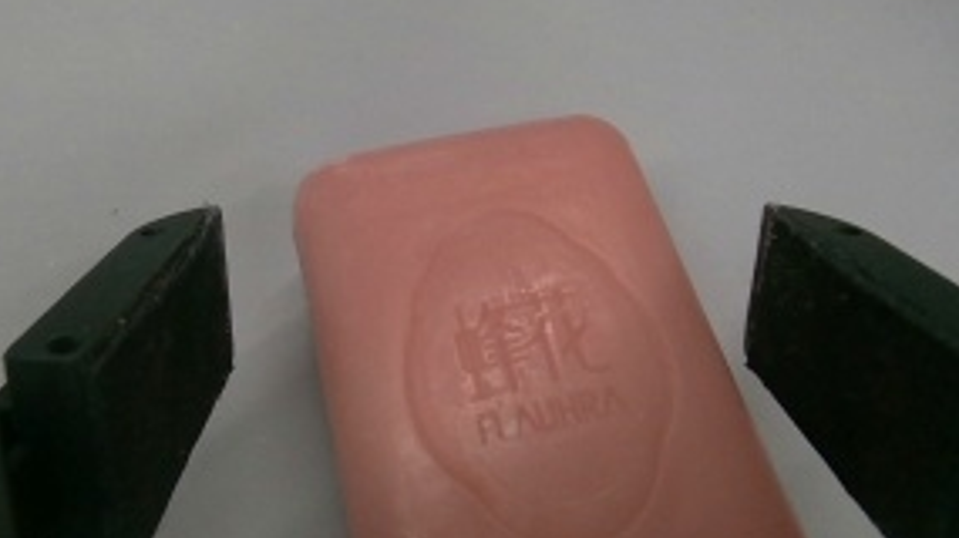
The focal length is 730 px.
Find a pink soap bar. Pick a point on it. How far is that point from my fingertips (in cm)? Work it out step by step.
Where the fingertips would meet: pixel (480, 250), depth ≈ 11.2 cm
Pink soap bar: pixel (560, 482), depth ≈ 8.3 cm
Forward = object depth - fingertip depth = 8.3 - 11.2 = -2.9 cm
Right of the fingertips ≈ 0.6 cm
Down from the fingertips ≈ 2.5 cm
Straight-line distance = √(forward² + right² + down²) = √((-2.9)² + 0.6² + 2.5²) = 3.9 cm
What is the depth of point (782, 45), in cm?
15.3
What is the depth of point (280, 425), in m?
0.113
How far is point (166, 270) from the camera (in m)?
0.081
